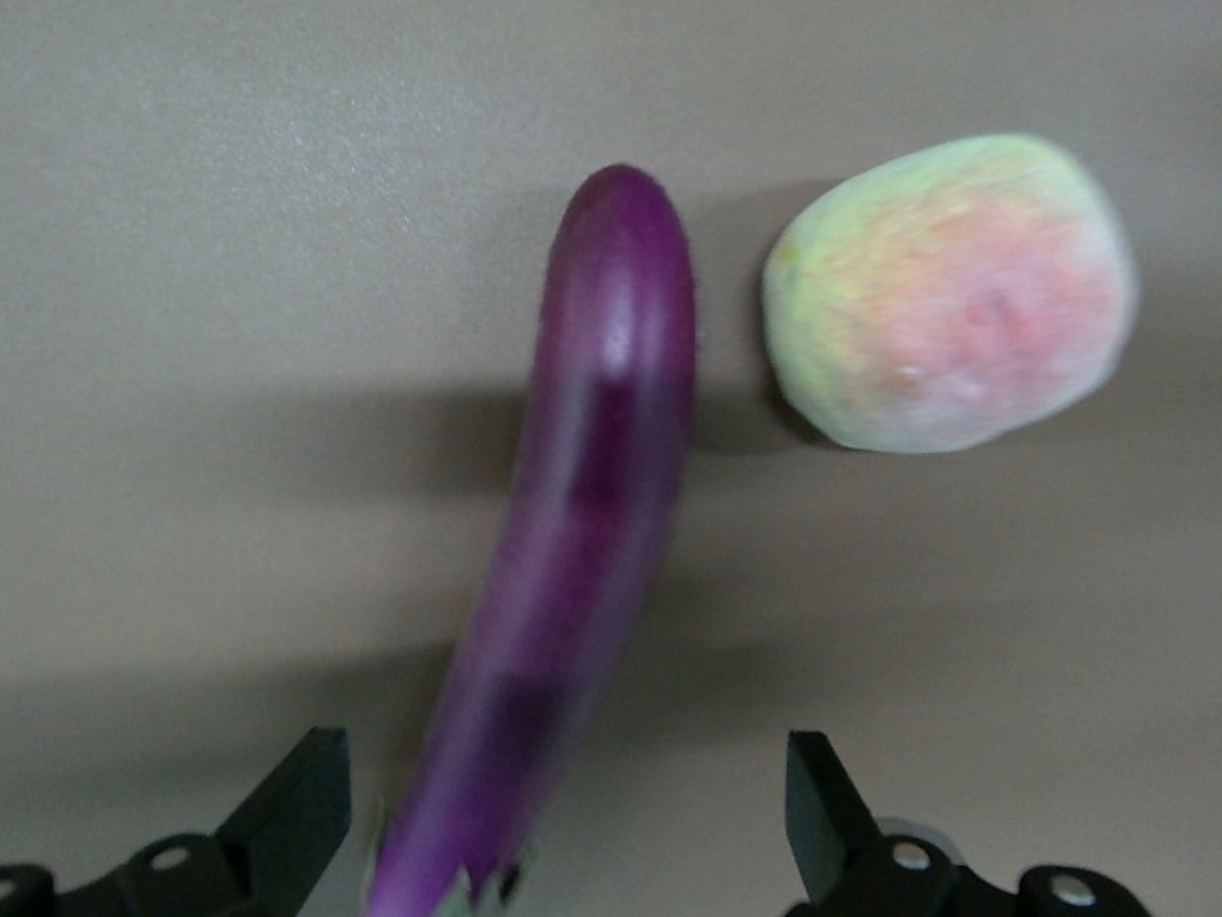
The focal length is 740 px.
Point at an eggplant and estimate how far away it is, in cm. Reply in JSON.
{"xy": [604, 444], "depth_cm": 16.6}
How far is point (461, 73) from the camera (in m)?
0.175
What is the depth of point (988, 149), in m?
0.158
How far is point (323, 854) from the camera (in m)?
0.138
